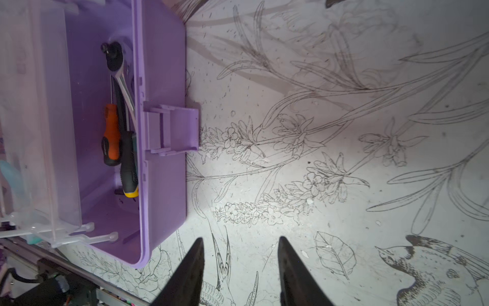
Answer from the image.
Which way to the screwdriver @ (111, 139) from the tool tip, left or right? left
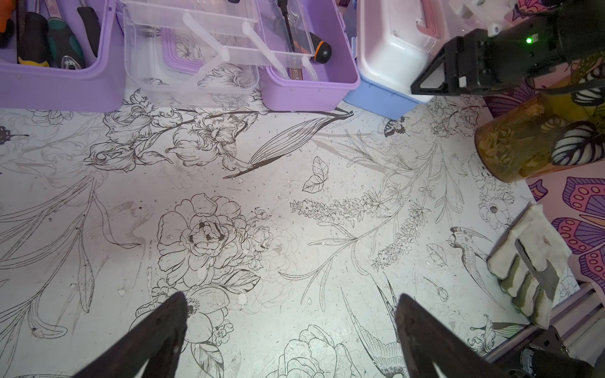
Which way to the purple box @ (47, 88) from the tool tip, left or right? left
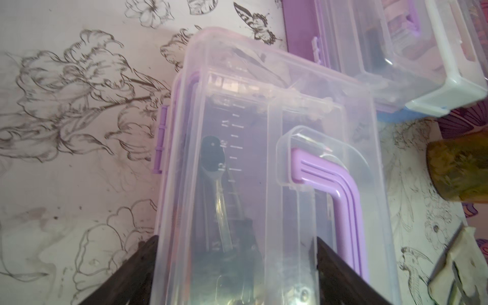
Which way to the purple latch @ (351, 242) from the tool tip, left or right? right
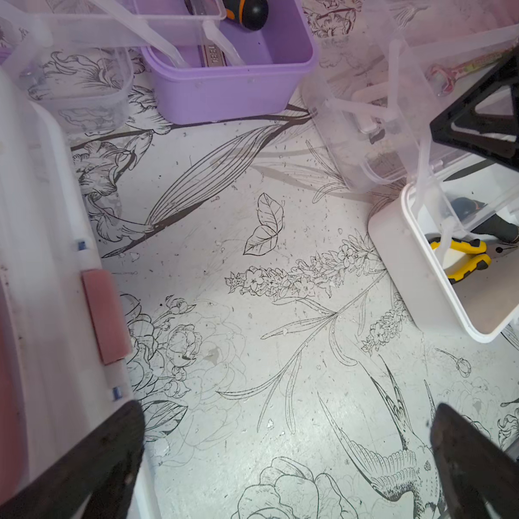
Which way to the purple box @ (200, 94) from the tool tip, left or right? left
